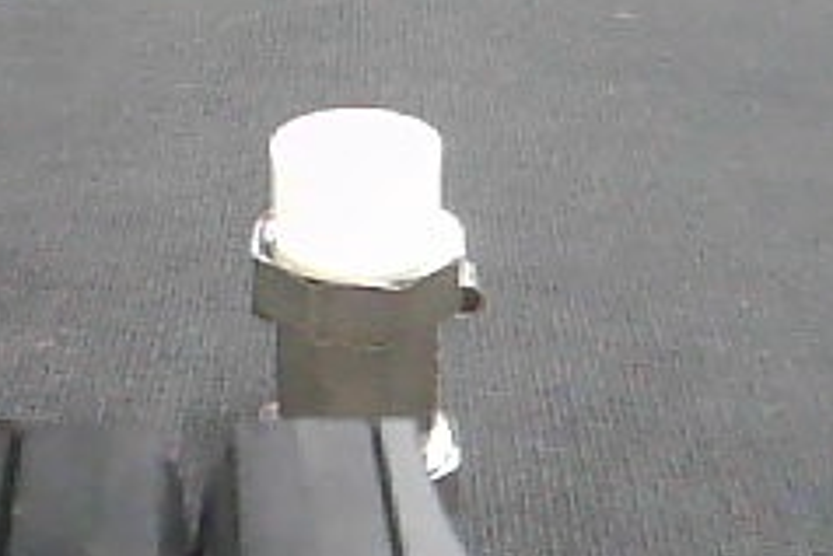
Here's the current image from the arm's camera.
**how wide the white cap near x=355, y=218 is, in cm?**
3 centimetres or so.

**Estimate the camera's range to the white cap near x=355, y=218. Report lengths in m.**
The camera is 0.32 metres from the white cap near x=355, y=218.

